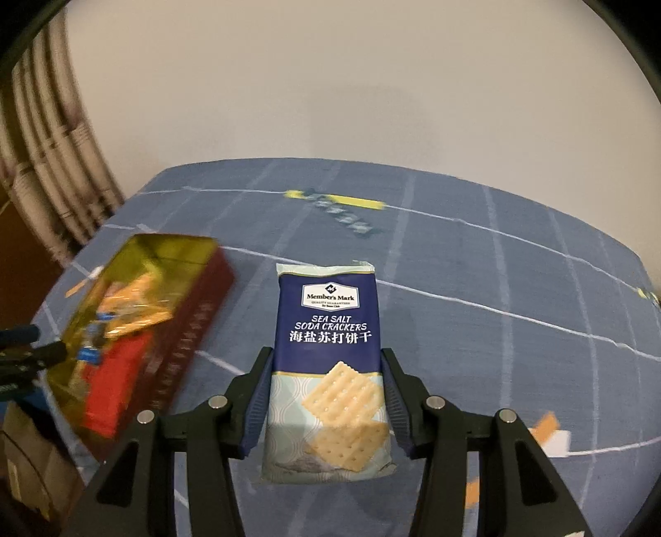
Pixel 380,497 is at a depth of 4.8 inches.
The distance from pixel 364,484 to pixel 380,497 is 0.6 inches.
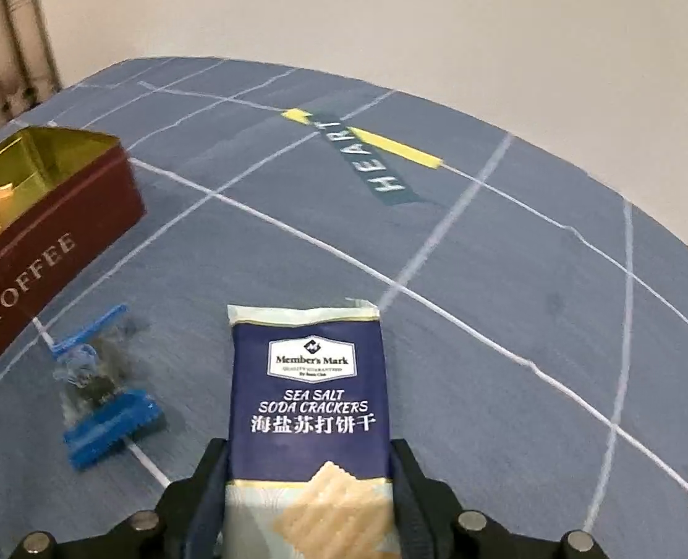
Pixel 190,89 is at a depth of 14.3 inches.
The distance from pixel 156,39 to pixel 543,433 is 28.0 inches.
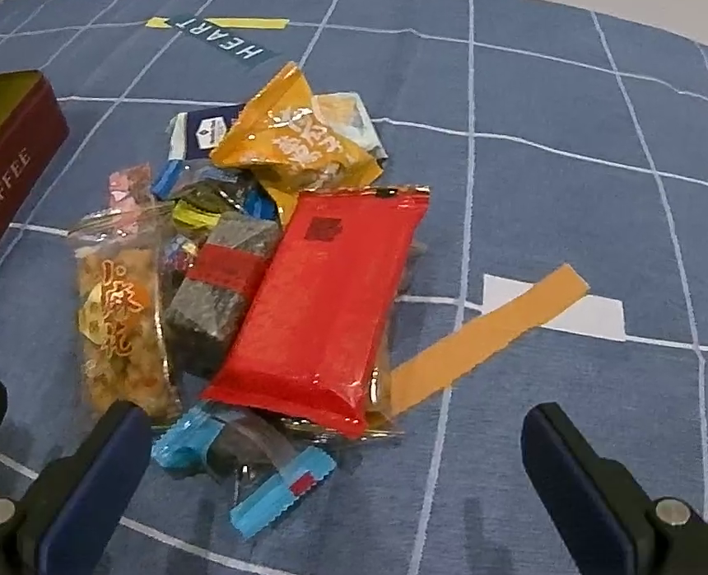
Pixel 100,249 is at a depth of 7.9 inches.
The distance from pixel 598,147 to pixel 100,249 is 11.5 inches.
